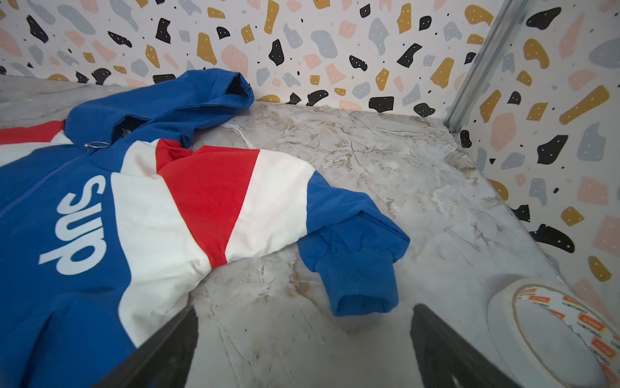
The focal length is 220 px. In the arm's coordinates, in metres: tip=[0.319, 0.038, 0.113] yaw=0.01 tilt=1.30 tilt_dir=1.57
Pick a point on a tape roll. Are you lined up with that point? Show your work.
Tape roll: pixel (553, 332)
Going straight down, the gripper lands at: (296, 371)
Gap right in the image ≈ 0.219 m
Gap up in the image ≈ 0.026 m
Image right, in the arm's axes = (cos(yaw), sin(yaw)) = (cos(0.01), sin(0.01)) = (1.000, 0.010)
Image up, in the arm's axes = (-sin(yaw), cos(yaw)) = (-0.010, 1.000)
Move = gap right × image right + gap up × image up = 0.219 × (1.000, 0.010) + 0.026 × (-0.010, 1.000) = (0.219, 0.028) m
Goal = tip + move = (0.319, 0.038) + (0.219, 0.028) = (0.538, 0.066) m
Distance to move = √(0.219² + 0.028²) = 0.221 m
Lined up (within 0.02 m)? 0.221 ≥ 0.02, so no
